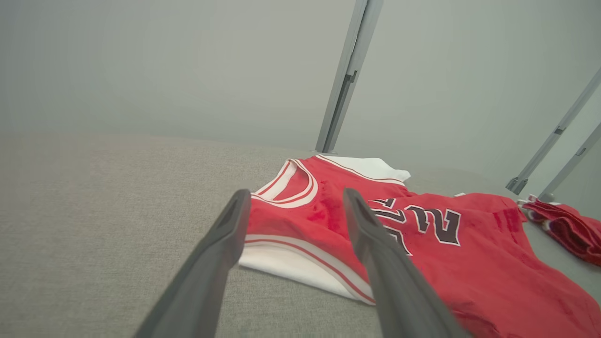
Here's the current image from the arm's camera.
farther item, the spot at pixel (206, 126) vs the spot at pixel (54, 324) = the spot at pixel (206, 126)
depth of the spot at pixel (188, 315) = 0.057 m
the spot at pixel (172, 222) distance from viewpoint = 0.225 m
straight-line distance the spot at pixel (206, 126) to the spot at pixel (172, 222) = 0.468 m
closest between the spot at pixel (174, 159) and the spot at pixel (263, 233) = the spot at pixel (263, 233)
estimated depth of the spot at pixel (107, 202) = 0.230 m
